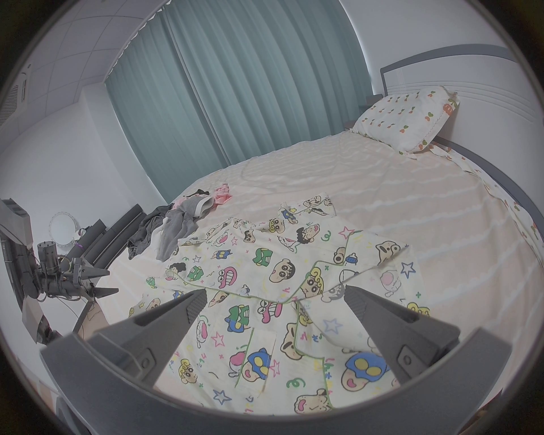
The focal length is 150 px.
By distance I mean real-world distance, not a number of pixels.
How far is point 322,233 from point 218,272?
236 mm

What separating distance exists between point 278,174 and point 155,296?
65.8 centimetres

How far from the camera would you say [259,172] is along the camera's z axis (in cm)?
81.5

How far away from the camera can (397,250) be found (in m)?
0.178

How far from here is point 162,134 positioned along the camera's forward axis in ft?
5.020

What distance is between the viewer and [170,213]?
1.909 feet

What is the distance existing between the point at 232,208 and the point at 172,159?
1.919 m

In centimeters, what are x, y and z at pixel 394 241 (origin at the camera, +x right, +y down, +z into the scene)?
(19.3, 3.8, 18.6)

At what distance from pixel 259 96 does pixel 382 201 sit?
1473 millimetres

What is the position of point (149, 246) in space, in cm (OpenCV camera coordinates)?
(-63.0, 14.7, 61.1)

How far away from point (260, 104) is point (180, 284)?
5.135 feet

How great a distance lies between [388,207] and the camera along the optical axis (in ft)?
0.907

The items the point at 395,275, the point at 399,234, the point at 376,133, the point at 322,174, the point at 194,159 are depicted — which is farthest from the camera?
the point at 194,159

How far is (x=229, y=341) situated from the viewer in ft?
0.599

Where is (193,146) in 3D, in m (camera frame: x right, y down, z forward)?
(-0.987, -0.893, 1.598)

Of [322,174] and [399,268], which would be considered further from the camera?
[322,174]

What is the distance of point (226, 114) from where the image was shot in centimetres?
131.4

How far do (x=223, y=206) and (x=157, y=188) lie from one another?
2427 mm

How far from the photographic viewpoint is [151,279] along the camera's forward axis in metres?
0.314

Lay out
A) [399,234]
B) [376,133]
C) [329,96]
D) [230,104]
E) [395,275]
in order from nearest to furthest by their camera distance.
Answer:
[395,275] < [399,234] < [376,133] < [329,96] < [230,104]

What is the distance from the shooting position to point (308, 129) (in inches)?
50.98

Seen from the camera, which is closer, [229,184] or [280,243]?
[280,243]

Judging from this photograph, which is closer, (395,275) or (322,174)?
(395,275)
